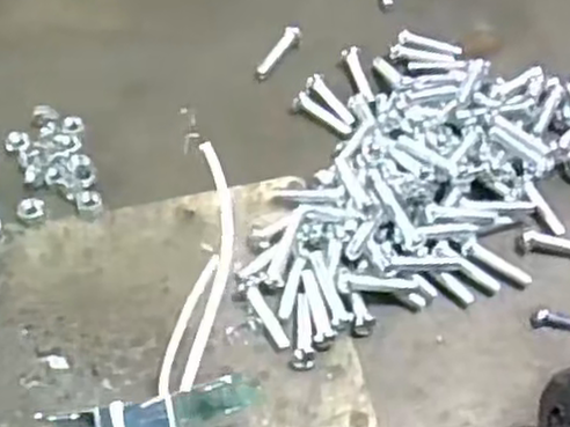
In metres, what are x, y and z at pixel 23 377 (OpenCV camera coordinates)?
(-0.074, 0.046, 0.233)

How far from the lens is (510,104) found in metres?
0.288

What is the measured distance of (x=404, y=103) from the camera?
28.9 centimetres

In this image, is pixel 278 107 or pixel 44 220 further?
pixel 278 107

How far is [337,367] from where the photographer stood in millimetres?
245

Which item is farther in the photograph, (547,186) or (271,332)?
(547,186)

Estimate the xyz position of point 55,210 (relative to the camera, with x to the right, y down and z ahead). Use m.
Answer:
(-0.074, -0.001, 0.269)

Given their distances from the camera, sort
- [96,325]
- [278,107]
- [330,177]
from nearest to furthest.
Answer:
[96,325] < [330,177] < [278,107]

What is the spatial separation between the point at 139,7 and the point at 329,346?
154 mm

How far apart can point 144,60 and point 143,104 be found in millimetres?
20

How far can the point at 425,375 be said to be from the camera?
0.248 m

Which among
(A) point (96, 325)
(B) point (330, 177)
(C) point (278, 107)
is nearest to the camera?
(A) point (96, 325)

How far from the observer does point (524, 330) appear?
25.8cm

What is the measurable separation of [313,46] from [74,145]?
3.76 inches

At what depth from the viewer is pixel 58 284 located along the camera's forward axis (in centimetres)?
25.3

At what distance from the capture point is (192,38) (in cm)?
31.4

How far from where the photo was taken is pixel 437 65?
0.305 metres

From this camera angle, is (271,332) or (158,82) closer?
(271,332)

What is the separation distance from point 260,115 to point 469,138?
0.072m

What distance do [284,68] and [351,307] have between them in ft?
0.330

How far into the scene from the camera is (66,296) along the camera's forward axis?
25.0 centimetres

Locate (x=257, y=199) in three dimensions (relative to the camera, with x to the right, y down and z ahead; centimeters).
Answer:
(-0.9, -0.4, 27.3)

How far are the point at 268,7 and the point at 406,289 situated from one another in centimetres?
12.9
